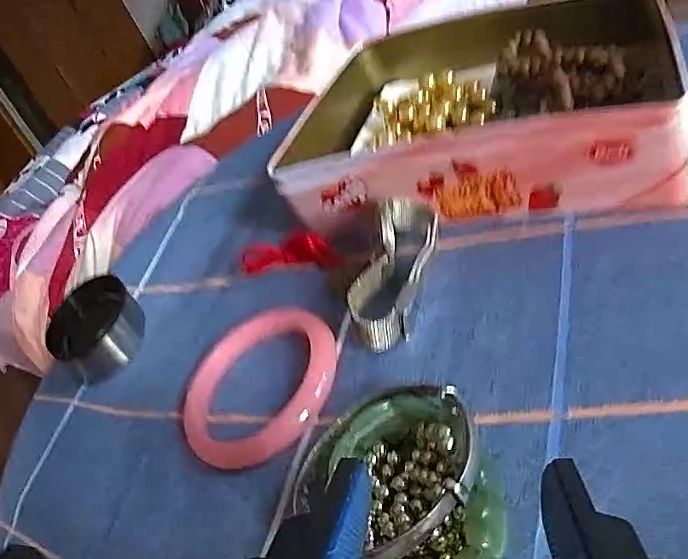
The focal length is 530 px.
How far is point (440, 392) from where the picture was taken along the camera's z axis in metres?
0.152

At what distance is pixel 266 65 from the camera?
0.884 m

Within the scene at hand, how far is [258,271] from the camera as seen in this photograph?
0.282 meters

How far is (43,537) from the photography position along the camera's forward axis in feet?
0.717

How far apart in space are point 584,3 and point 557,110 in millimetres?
105

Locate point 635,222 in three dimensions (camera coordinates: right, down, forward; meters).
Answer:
(0.114, -0.025, 0.185)

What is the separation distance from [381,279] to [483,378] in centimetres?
5.9

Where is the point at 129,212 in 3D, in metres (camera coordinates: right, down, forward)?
(-0.299, -0.096, 0.679)

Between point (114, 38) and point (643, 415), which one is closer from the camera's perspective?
point (643, 415)

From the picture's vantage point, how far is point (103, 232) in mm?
695

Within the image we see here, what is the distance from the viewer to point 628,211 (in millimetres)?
190

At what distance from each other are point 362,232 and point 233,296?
0.080 meters

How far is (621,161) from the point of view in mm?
176

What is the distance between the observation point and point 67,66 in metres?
2.790

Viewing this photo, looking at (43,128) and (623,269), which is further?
(43,128)

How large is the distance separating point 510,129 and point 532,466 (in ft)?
0.407

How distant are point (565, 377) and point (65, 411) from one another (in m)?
0.285

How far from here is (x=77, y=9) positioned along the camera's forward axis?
280.5 cm

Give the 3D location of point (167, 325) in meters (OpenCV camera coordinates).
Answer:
(-0.106, 0.025, 0.300)

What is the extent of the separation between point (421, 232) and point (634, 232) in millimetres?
91

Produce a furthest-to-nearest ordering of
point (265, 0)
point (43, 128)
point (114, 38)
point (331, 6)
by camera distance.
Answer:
point (114, 38) → point (43, 128) → point (265, 0) → point (331, 6)

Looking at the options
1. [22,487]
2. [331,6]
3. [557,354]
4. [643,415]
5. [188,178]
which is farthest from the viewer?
[331,6]

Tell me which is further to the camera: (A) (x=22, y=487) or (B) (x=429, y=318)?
(A) (x=22, y=487)
